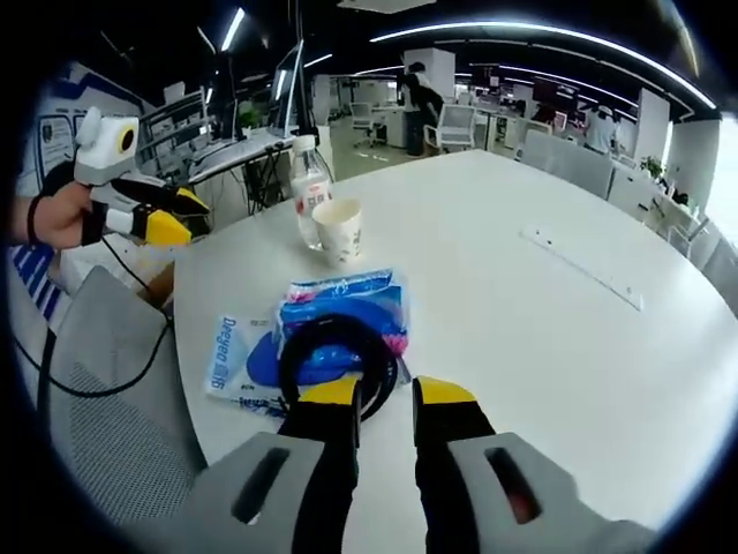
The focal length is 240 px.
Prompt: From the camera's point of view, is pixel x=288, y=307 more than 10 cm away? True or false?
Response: True

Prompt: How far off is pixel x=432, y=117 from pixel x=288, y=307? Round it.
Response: 308 cm

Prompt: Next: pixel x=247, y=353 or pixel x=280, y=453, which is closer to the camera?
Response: Pixel x=280, y=453

